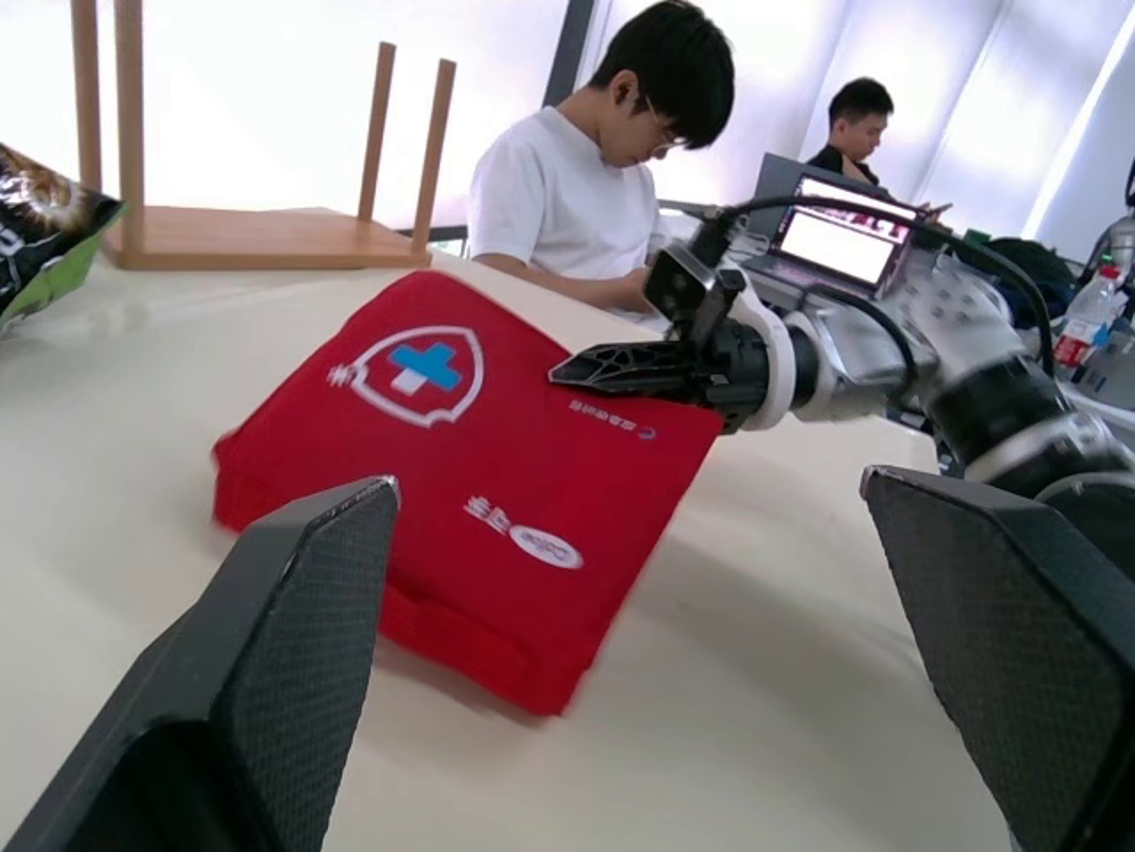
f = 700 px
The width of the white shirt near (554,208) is 20.4 centimeters.
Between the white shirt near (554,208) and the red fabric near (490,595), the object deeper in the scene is the white shirt.
